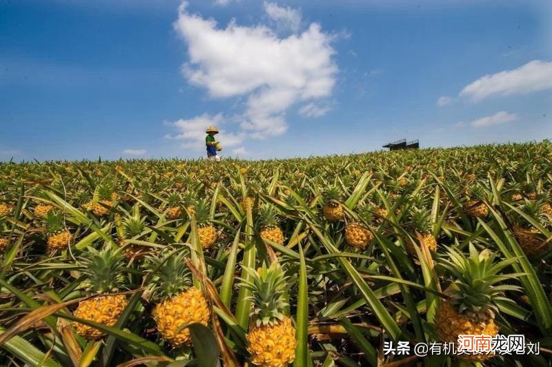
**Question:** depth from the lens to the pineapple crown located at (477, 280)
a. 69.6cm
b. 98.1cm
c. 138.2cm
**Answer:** a

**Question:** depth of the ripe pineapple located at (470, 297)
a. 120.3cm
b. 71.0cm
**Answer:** b

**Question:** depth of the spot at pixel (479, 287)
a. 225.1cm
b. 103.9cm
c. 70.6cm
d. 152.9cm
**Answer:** c

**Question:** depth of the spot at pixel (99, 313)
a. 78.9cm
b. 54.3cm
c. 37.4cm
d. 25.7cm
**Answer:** a

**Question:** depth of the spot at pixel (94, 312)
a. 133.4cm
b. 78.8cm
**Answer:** b

